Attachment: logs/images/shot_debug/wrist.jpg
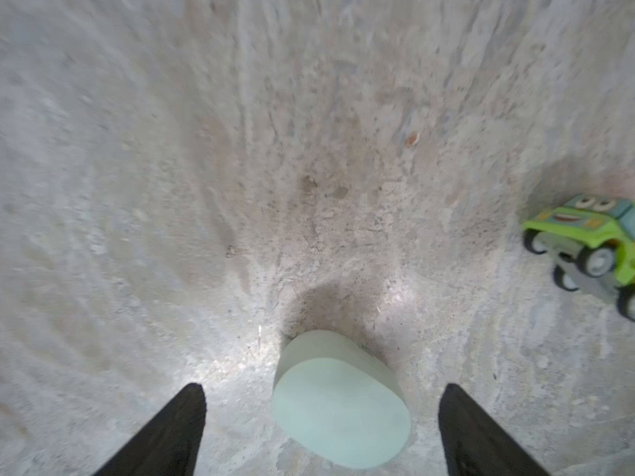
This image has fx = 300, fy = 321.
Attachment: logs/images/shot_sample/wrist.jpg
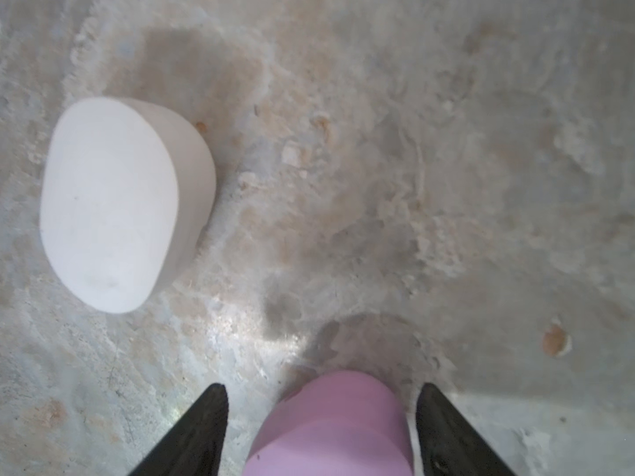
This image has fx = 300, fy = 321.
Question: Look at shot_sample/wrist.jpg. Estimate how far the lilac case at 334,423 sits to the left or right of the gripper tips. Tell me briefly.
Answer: Approximately 0.4 cm to the right.

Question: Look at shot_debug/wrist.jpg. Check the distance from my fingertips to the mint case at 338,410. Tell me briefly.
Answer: It measures 2.9 cm.

